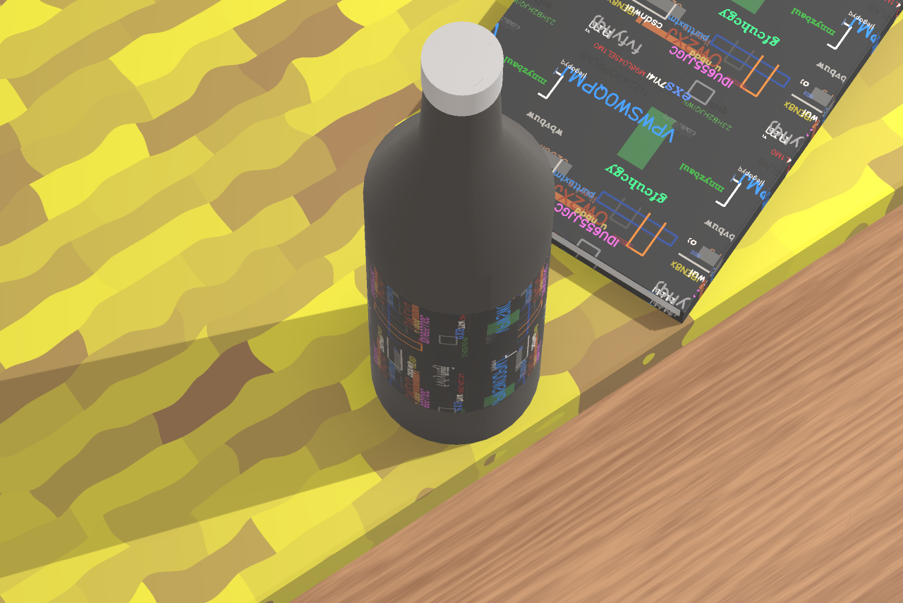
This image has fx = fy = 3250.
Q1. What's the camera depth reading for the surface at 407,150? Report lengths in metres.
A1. 1.24 meters

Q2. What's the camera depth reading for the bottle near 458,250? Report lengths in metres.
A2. 1.26 meters

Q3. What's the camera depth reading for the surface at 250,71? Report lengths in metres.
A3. 1.51 meters

